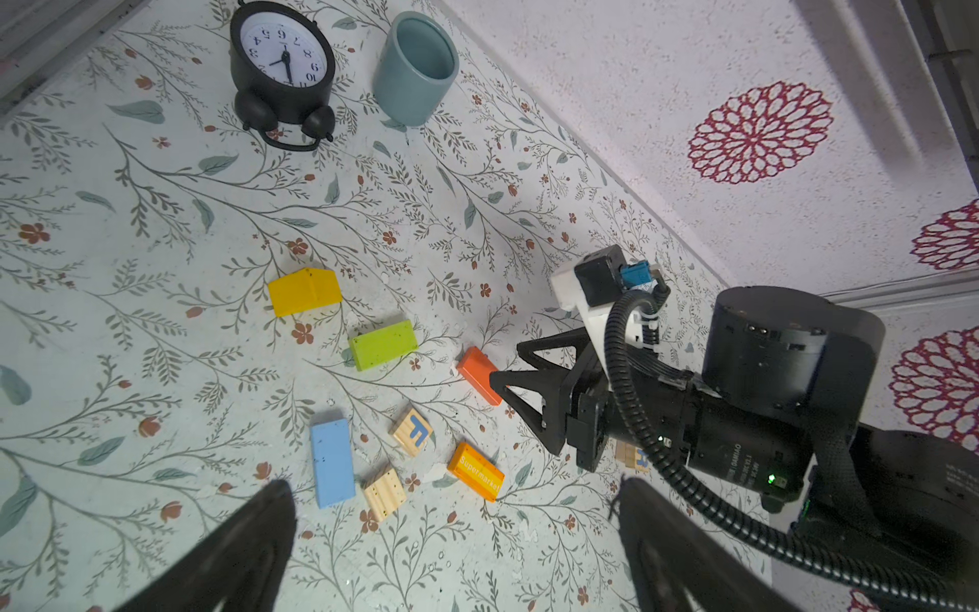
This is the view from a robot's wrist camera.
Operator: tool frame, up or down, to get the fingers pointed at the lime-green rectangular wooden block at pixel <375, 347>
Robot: down
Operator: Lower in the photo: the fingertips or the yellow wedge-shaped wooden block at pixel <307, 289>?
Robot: the fingertips
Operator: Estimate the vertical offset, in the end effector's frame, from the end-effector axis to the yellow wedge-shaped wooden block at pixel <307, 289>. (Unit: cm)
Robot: 3.3 cm down
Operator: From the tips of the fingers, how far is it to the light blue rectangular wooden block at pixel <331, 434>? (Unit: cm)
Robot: about 22.7 cm
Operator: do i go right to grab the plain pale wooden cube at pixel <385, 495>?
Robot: no
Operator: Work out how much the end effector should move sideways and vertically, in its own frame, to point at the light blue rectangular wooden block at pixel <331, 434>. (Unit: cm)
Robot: 10.6 cm left; 13.3 cm down
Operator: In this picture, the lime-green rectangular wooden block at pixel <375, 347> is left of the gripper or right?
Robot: left
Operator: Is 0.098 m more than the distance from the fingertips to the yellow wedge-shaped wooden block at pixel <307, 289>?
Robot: no
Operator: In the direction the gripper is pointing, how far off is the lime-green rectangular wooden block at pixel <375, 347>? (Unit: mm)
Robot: about 209 mm
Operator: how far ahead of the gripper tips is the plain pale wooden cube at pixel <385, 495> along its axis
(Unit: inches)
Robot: about 5.4 in
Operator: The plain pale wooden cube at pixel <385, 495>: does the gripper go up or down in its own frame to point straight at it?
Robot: down
